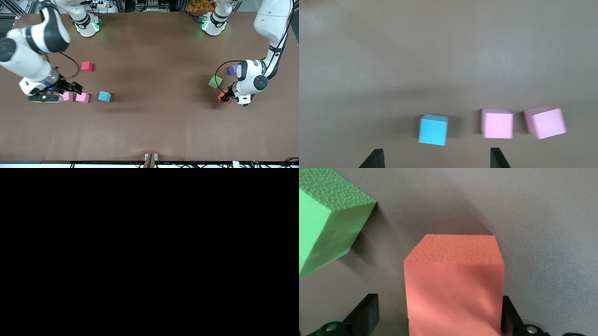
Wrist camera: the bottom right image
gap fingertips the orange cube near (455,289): 6cm.
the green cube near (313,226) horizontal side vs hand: Left.
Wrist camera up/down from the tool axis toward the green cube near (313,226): Up.
